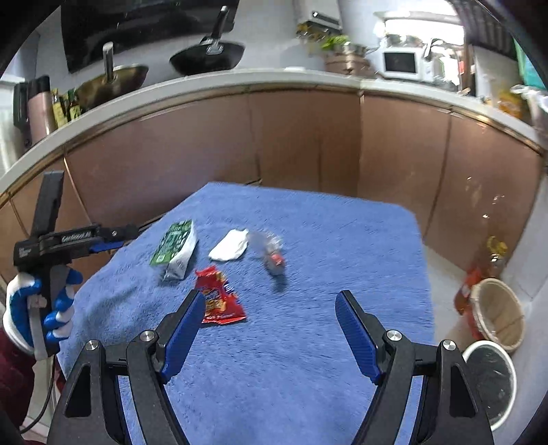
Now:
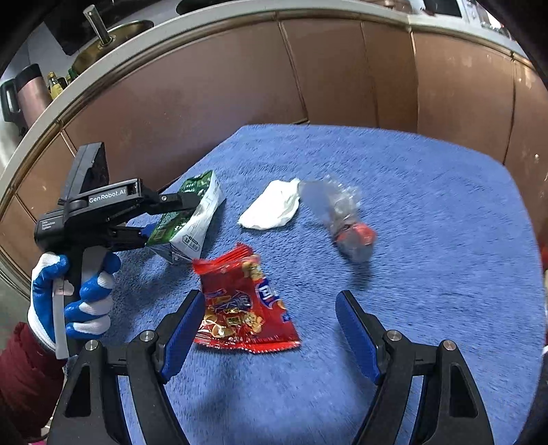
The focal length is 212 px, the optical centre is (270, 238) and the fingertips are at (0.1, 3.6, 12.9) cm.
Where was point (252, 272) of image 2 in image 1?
[221, 277]
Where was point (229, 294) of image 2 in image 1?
[209, 289]
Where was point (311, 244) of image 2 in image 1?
[253, 269]
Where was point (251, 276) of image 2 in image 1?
[220, 279]
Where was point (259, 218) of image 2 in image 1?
[221, 253]
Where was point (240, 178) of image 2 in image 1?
[208, 226]
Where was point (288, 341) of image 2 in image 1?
[240, 316]
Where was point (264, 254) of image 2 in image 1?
[225, 274]
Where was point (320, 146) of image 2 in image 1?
[264, 206]
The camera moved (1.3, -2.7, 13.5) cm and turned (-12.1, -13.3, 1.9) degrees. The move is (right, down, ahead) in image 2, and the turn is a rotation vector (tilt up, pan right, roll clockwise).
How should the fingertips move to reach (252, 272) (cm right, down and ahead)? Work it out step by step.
Same point in image 1: (221, 277)
Lens distortion: small
Corrected for the turn = (221, 277) rotated by (12.1, 13.3, -1.9) degrees = (272, 232)
Disparity in y = 232 − 272 = -40 px
Pixels from centre = 232 − 238 = -6 px
Depth = (focal length × move down − pixels from centre × move ahead) ÷ disparity = (212 × (-2.7) − (-6) × 13.5) ÷ (-40) = (-572.4 − (-81)) ÷ (-40) = -491.4 ÷ (-40) = 12.3 cm
Right of the camera = (x − centre x) × depth ÷ focal length = (252 − 270) × 12.3 ÷ 212 = -1.0 cm
Down from the camera = (y − centre y) × depth ÷ focal length = (272 − 238) × 12.3 ÷ 212 = 2.0 cm
Offset = (right, down, depth) − fingertips = (-1.0, 2.0, 12.3) − (0.1, 3.6, 12.9) = (-1.1, -1.6, -0.6) cm
Is that point where the fingertips would close? maybe
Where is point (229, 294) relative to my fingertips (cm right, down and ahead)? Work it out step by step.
Same point in image 1: (209, 289)
Lens distortion: too large to triangulate
Depth ≈ 13.2 cm
Right of the camera = (x − centre x) × depth ÷ focal length = (229 − 270) × 13.2 ÷ 212 = -2.6 cm
Down from the camera = (y − centre y) × depth ÷ focal length = (294 − 238) × 13.2 ÷ 212 = 3.5 cm
Offset = (right, down, depth) − fingertips = (-2.6, 3.5, 13.2) − (0.1, 3.6, 12.9) = (-2.7, -0.1, 0.3) cm
Is that point where the fingertips would close? maybe
